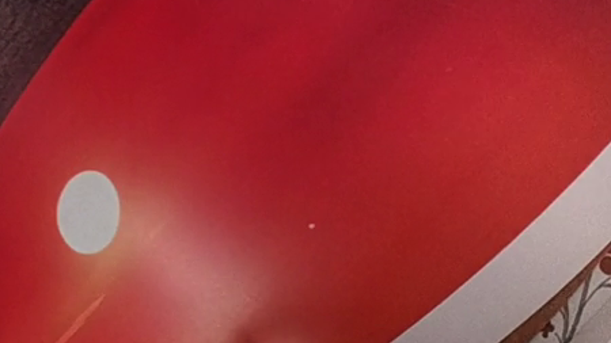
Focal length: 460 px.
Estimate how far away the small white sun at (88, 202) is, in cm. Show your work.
True span ≈ 2.5 cm
Edge pixels: (88, 171), (88, 254)
Apparent span = 254 - 171 = 83 px
Distance = focal length · true span / apparent span = 460 · 2.5 / 83 = 13.9 cm
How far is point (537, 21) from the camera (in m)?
0.088
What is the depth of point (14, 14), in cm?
14.5
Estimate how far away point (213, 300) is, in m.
0.119
